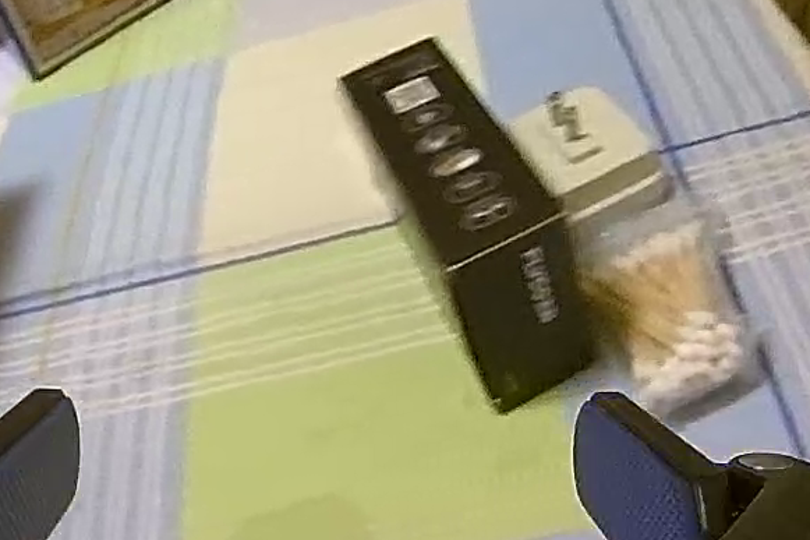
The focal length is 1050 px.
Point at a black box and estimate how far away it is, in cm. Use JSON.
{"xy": [469, 228], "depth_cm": 33.8}
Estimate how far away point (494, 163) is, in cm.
35.9
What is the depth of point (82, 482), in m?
0.404
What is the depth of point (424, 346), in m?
0.410
